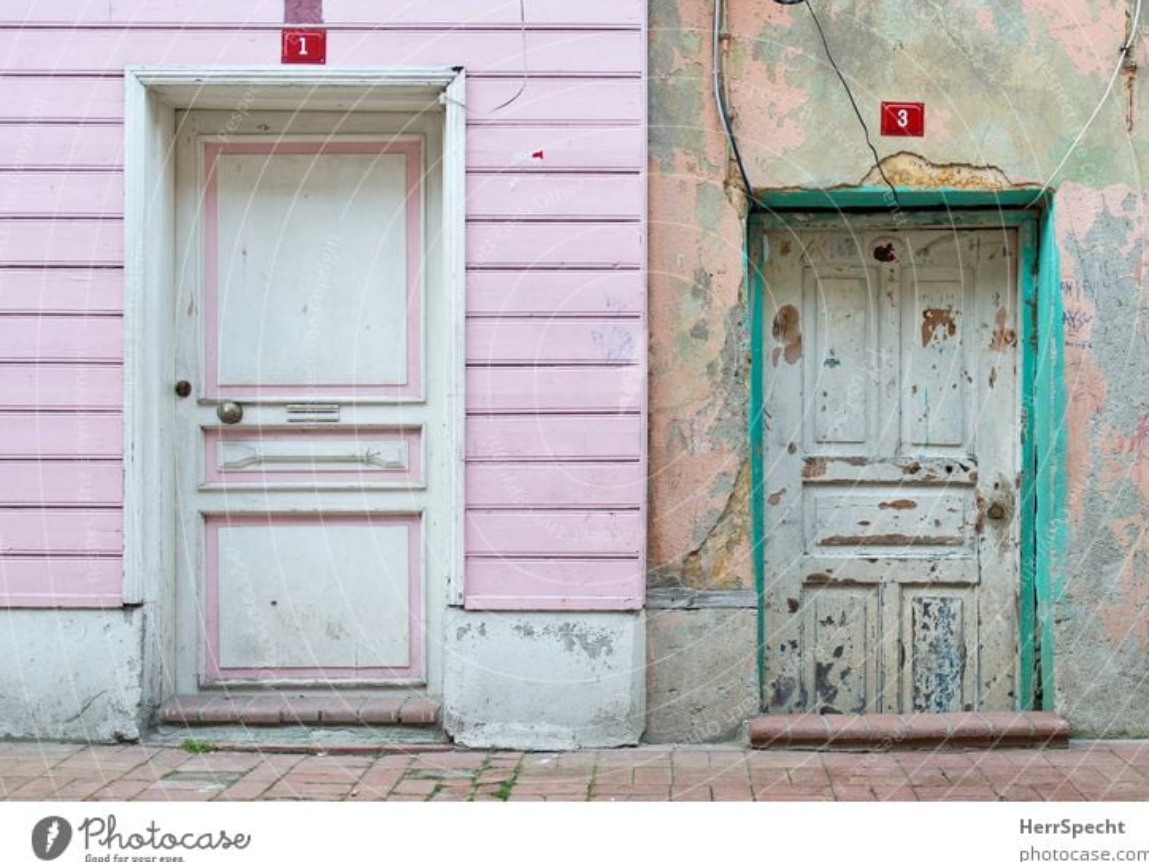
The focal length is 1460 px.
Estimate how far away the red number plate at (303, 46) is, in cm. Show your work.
Endpoints: (281, 46), (326, 46)
True size ≈ 17.8 cm
Size in pixels = 326 − 281 = 45 px
Distance = focal length × true size / size in pixels = 1460 × 17.8 / 45 = 577.5 cm
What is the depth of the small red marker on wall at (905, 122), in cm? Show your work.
Endpoints: (879, 119), (925, 119)
True size ≈ 18.1 cm
Size in pixels = 925 − 879 = 46 px
Distance = focal length × true size / size in pixels = 1460 × 18.1 / 46 = 574.5 cm
